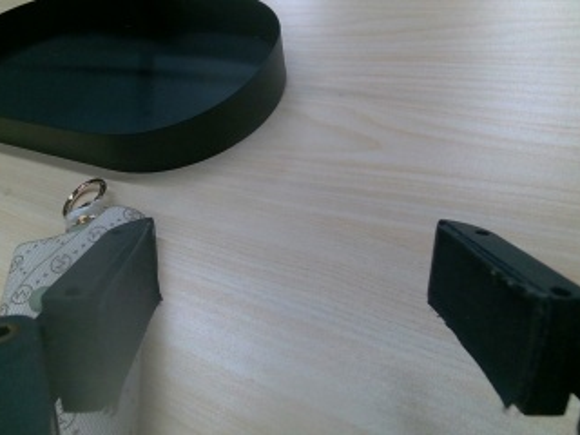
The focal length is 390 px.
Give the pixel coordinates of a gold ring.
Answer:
[86, 194]

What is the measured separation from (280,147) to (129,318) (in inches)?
6.02

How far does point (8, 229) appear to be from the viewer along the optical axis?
0.683 ft

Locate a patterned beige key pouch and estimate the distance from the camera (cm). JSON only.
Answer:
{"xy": [42, 263], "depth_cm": 15.9}

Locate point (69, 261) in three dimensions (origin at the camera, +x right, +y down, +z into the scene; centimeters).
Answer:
(-9.1, 1.8, 15.4)

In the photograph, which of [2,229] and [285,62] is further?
[285,62]

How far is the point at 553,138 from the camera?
196 millimetres

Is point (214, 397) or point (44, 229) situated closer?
point (214, 397)

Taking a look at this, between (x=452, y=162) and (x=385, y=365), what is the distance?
105mm

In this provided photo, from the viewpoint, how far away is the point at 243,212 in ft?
0.64

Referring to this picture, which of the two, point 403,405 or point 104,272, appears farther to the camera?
point 403,405

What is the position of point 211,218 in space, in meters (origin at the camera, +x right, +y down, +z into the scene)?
(-0.040, 0.000, 0.194)

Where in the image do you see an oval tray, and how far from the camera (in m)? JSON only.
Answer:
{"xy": [147, 151], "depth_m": 0.206}

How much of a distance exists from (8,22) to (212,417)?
1.283ft

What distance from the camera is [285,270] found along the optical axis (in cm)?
17.1

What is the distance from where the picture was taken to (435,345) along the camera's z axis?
14.5cm

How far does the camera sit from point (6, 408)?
0.04m

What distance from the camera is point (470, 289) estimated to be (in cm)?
8.6

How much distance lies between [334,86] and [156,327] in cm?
17.3

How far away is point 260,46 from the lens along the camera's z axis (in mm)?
278
